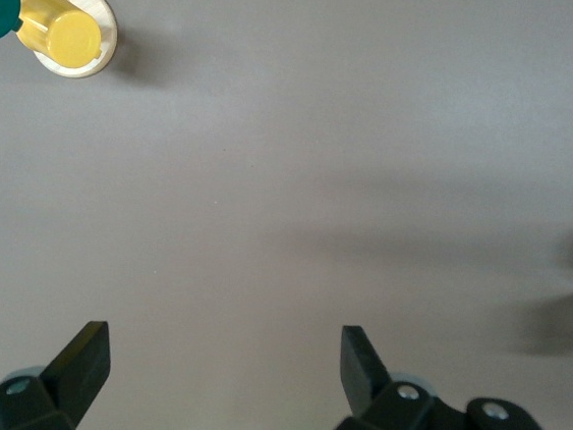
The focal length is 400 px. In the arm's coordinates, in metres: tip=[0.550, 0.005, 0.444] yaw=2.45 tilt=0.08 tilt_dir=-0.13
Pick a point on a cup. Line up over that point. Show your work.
Cup: pixel (60, 31)
Where the gripper would land: (264, 199)
Gap right in the picture ~ -0.214 m
Gap up in the picture ~ 0.213 m
Picture right, in the arm's axes = (cos(yaw), sin(yaw)) = (cos(2.45), sin(2.45)) = (-0.770, 0.638)
Picture up, in the arm's axes = (-sin(yaw), cos(yaw)) = (-0.638, -0.770)
Move = gap right * picture right + gap up * picture up = -0.214 * (-0.770, 0.638) + 0.213 * (-0.638, -0.770) = (0.029, -0.301) m
Goal = tip + move = (0.550, 0.005) + (0.029, -0.301) = (0.579, -0.296) m
Distance to move = sqrt(0.029**2 + (-0.301)**2) = 0.302 m
Already lined up (within 0.02 m)? 0.302 >= 0.02, so no
